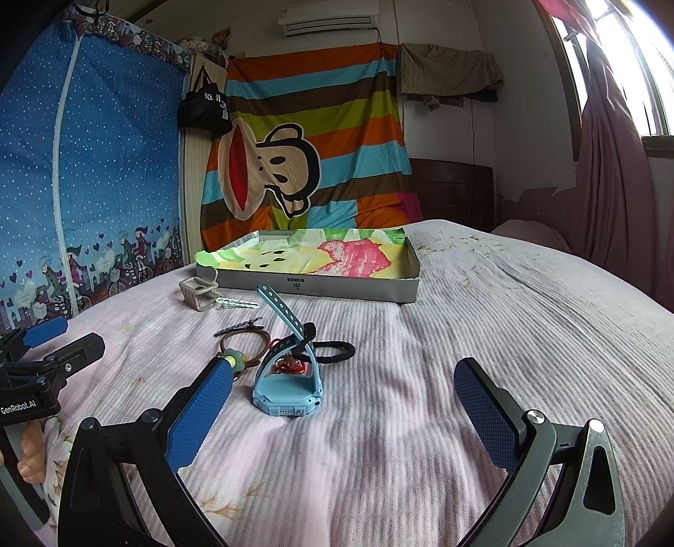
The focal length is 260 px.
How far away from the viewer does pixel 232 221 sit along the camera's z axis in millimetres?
1417

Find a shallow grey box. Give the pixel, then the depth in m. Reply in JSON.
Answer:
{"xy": [338, 290], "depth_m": 0.345}

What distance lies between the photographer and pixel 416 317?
0.277 metres

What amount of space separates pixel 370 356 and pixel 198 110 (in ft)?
4.815

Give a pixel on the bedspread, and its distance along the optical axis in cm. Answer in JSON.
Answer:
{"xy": [509, 317], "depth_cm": 23.1}

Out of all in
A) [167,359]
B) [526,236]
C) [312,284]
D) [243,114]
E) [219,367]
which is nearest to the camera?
[219,367]

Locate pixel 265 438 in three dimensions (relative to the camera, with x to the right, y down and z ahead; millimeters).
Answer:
(-49, 112, 149)

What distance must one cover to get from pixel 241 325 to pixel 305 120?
1.705 meters

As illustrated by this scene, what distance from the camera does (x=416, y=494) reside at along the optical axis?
0.105 metres

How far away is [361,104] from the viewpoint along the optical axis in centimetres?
153.7

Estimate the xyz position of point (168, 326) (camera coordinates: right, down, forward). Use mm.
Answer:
(-198, 60, 258)

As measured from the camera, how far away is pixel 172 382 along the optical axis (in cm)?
17.2

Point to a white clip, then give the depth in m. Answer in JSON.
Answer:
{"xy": [236, 302], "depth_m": 0.321}

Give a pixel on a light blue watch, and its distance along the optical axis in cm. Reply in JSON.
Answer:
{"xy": [290, 381], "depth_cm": 20.4}

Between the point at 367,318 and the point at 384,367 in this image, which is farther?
the point at 367,318

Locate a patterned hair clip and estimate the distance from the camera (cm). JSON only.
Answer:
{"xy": [245, 324], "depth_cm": 28.2}

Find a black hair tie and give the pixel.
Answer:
(334, 351)

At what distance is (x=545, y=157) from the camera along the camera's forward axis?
96.4 cm

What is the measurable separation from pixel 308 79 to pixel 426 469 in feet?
6.753

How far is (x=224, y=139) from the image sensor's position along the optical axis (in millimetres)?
1421

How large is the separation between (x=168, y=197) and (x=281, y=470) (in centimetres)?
133.0

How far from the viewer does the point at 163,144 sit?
0.960 metres

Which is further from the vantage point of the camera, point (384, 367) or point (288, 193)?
point (288, 193)
